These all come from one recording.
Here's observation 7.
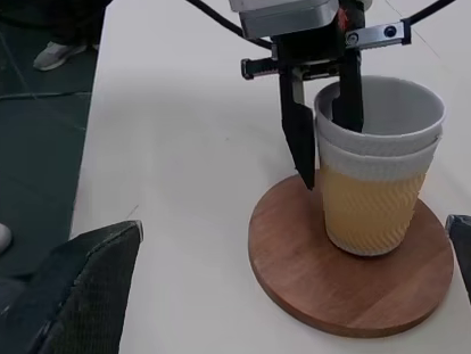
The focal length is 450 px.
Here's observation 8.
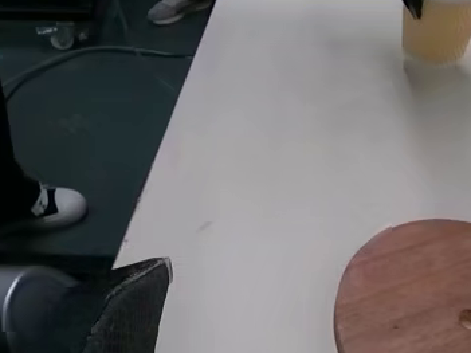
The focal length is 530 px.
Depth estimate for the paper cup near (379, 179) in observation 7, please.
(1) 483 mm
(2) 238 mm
2
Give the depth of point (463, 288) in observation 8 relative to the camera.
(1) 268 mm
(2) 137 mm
1
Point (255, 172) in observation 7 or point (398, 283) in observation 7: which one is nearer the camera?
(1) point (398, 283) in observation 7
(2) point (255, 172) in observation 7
1
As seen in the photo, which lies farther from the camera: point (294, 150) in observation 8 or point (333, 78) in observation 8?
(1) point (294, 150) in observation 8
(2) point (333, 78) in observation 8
2
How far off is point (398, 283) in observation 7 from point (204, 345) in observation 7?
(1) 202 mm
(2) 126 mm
2
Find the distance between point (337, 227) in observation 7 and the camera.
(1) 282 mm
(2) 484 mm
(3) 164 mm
1
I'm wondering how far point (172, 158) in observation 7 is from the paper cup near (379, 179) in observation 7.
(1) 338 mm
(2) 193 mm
2
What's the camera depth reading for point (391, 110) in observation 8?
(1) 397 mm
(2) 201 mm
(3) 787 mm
1
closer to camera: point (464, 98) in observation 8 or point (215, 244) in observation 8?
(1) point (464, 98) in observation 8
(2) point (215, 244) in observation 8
2
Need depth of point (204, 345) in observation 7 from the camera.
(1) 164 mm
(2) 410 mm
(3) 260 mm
3
